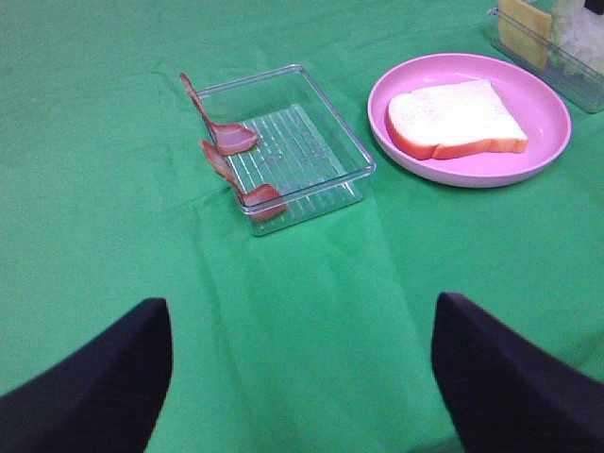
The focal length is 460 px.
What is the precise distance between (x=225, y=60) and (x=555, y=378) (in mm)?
629

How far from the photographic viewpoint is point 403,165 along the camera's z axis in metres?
0.481

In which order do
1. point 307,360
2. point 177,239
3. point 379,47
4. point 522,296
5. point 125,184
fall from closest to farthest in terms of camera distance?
point 307,360, point 522,296, point 177,239, point 125,184, point 379,47

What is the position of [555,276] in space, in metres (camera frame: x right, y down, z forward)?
(0.220, 0.061, 0.405)

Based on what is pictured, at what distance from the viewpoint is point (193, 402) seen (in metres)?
0.348

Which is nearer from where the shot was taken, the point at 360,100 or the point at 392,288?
the point at 392,288

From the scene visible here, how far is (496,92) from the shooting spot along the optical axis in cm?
55.5

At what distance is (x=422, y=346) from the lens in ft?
1.209

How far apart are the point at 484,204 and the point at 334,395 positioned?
239 mm

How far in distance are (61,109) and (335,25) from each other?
0.396m

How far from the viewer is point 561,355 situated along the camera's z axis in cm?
36.2

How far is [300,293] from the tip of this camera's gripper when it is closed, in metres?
0.286

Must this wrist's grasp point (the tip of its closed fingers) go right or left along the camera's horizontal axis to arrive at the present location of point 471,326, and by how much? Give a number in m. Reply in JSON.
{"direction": "right", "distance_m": 0.036}

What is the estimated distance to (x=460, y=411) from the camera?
10.5 centimetres

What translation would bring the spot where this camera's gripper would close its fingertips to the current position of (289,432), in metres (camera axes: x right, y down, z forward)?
(-0.008, 0.129, 0.211)

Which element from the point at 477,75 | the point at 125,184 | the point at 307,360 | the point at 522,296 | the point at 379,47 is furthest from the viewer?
the point at 379,47

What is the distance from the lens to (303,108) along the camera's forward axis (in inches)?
22.24

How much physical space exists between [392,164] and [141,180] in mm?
270

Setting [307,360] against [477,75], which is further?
[477,75]

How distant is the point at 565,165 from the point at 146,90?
50.3cm

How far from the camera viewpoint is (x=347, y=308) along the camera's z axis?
1.286ft

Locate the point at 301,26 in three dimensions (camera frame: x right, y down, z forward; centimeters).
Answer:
(0.2, -26.7, 69.9)

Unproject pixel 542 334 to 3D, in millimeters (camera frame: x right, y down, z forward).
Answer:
(191, 102, 372)

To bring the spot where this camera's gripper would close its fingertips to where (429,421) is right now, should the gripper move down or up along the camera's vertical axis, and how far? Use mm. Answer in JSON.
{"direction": "down", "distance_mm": 121}

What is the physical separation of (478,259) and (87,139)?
447mm

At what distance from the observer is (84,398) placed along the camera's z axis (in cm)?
7.5

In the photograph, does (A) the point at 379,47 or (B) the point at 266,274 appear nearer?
(B) the point at 266,274
